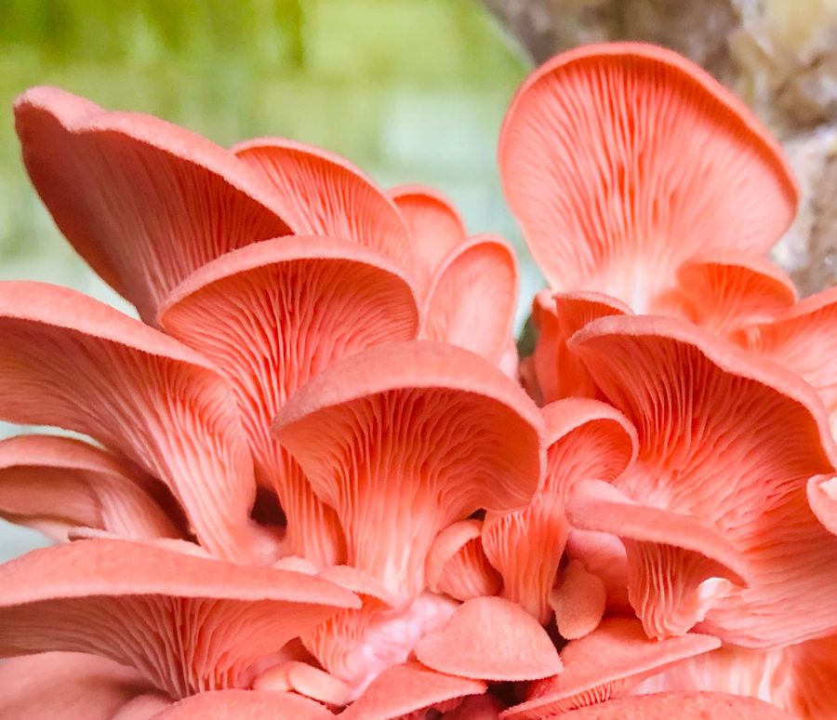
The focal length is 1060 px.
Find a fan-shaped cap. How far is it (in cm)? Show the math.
Pixel: (288, 345)
Edges: (288, 549), (294, 236)
Size in the image = sqrt((294 - 288)**2 + (549 - 236)**2) = 313 px
Actual size ~ 5.7 cm
Distance from the camera = focal length * actual size / size in the image = 1060 * 5.7 / 313 = 19.3 cm
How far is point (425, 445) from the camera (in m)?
0.187
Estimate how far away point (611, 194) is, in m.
0.235
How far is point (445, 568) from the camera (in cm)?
20.6
